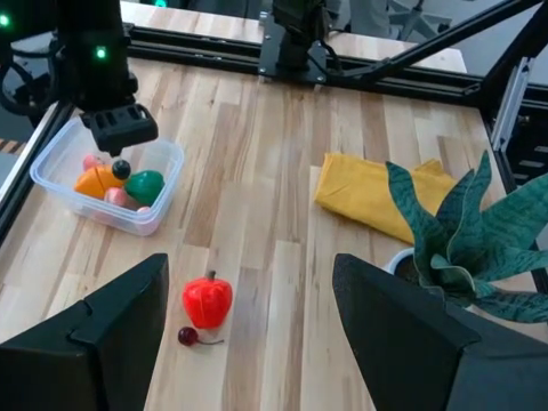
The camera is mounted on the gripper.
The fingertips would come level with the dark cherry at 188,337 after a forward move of 25.5cm.
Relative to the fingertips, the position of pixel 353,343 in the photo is lower.
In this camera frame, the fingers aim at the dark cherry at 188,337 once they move down.
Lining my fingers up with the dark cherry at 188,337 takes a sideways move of 5.3cm to the left.
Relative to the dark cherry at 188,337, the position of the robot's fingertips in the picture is higher.
